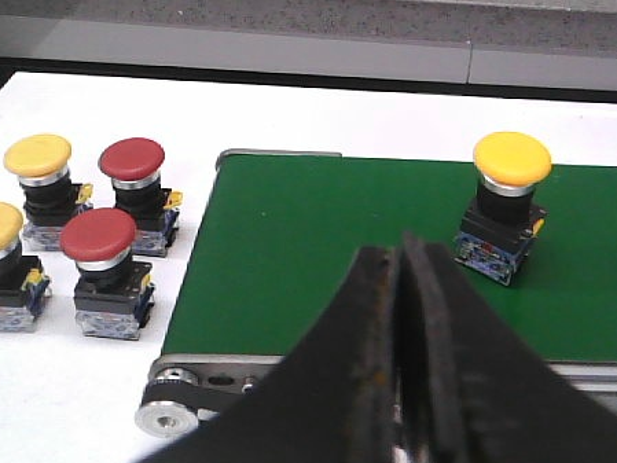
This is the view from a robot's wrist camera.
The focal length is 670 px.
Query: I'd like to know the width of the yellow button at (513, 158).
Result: 37 millimetres.
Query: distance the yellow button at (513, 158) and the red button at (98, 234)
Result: 223 millimetres.
